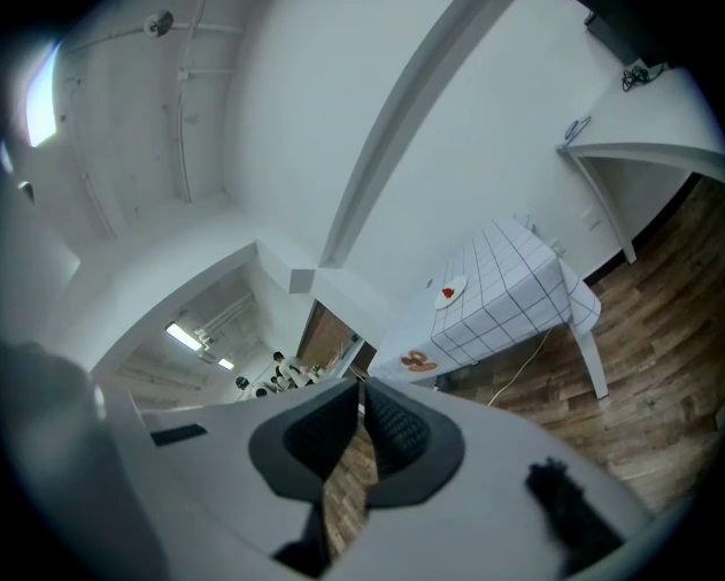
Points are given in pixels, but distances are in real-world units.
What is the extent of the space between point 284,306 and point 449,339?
2.226 m

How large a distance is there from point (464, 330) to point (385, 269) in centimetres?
84.8

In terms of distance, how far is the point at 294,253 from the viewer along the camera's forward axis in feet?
4.337

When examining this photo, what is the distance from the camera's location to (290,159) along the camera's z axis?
88.4 centimetres

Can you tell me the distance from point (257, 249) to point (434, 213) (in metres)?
1.428

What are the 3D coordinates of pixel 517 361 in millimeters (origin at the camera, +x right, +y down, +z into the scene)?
(854, 399, 731)

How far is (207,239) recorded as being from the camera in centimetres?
118.2

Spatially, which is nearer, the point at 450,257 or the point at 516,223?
the point at 516,223

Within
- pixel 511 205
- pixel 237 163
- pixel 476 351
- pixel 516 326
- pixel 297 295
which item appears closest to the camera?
pixel 516 326

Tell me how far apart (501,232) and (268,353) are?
16.981ft

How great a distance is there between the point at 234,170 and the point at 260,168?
19.08 inches

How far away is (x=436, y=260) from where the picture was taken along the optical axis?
3.128 feet

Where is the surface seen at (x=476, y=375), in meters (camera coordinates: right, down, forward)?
(0.731, 0.553, 0.942)

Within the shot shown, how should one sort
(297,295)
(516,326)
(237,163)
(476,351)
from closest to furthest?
1. (516,326)
2. (476,351)
3. (237,163)
4. (297,295)

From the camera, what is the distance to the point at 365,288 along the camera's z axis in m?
1.361

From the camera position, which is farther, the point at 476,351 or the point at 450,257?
the point at 450,257

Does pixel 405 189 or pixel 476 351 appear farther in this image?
pixel 405 189

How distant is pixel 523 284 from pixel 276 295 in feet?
7.874

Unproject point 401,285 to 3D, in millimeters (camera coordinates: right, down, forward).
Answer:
(272, -32, 1191)

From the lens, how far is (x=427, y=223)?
860mm

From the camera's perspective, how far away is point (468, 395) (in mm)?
886

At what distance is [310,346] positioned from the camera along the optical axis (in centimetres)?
271.7

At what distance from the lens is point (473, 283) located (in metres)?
0.431
